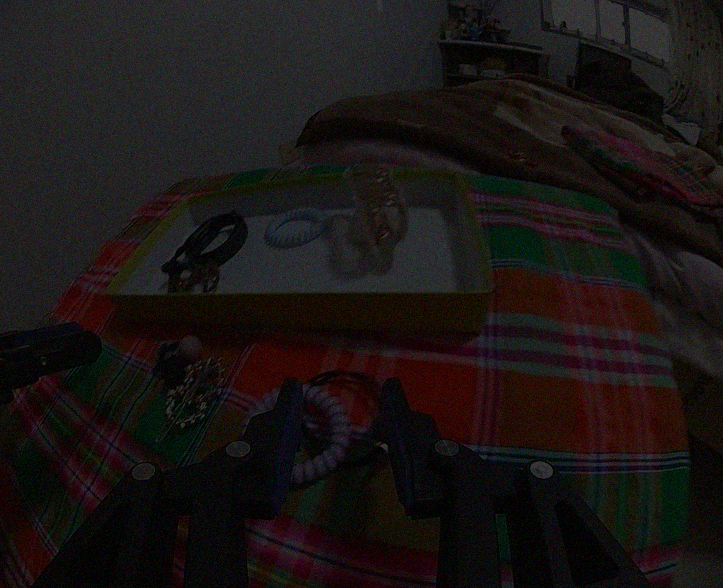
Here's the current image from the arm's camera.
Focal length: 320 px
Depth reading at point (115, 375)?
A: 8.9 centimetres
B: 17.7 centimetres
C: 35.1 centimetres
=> B
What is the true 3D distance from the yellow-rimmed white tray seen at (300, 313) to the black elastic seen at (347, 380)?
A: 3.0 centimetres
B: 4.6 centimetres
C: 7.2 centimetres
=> B
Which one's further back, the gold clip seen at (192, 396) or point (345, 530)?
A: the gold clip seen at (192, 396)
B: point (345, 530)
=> A
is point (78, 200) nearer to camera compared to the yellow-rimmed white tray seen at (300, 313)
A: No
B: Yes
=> A
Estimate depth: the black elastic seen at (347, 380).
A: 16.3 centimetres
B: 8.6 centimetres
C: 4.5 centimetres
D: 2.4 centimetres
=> A
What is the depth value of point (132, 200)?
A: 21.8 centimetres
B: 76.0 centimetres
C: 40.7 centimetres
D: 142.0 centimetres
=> B
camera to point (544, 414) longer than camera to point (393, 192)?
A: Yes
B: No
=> B
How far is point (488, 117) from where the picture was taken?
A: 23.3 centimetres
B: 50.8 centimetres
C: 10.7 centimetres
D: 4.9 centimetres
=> B
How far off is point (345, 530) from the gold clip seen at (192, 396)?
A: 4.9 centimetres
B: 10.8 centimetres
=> B
